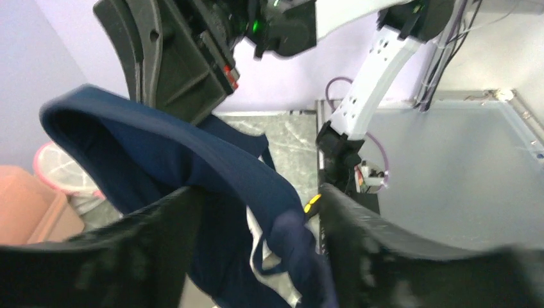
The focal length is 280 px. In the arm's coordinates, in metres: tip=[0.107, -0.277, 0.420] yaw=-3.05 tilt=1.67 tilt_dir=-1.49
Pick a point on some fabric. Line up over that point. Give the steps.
Fabric: at (146, 155)
Spot straight below the gripper: below the image
Offset right in the image ≈ -0.049 m
Offset up in the image ≈ -0.004 m
Image right, in the arm's axes = (cos(yaw), sin(yaw)) = (cos(-3.05), sin(-3.05)) = (-0.996, -0.091)
Image up, in the arm's axes = (-sin(yaw), cos(yaw)) = (0.091, -0.996)
Move = offset right × image right + offset up × image up = -0.049 × (-0.996, -0.091) + (-0.004) × (0.091, -0.996) = (0.048, 0.008) m
Target = tip + move = (0.107, -0.277) + (0.048, 0.008) = (0.155, -0.269) m
Distance to move = √(0.048² + 0.008²) = 0.049 m
Lined up before moving (within 0.02 m)? 0.049 ≥ 0.02, so no
